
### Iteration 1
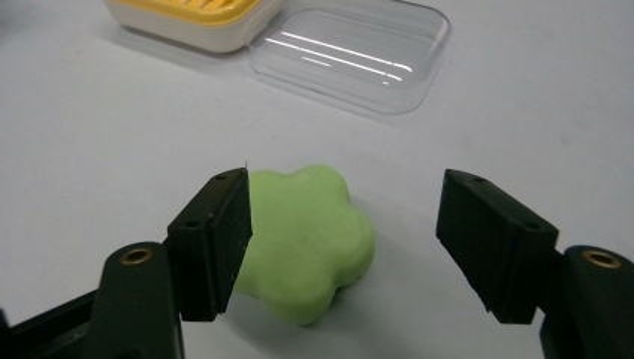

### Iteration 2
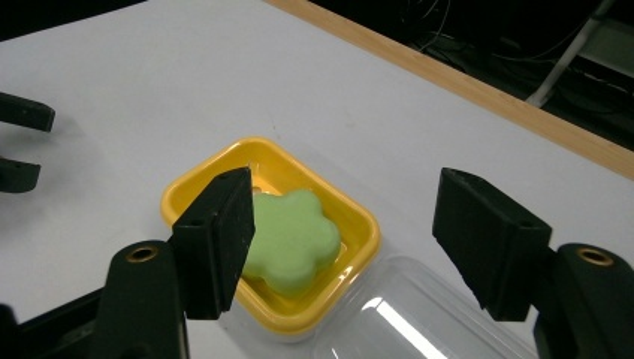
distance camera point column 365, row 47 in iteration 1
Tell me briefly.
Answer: 24.4 cm.
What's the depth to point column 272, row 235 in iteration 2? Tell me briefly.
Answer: Its depth is about 18.5 cm.
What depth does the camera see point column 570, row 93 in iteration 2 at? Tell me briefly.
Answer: About 153.0 cm.
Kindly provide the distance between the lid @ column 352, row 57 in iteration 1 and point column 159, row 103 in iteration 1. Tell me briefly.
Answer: I get 13.9 cm.
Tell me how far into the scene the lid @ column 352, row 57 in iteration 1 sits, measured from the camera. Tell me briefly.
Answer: Around 23.8 cm.
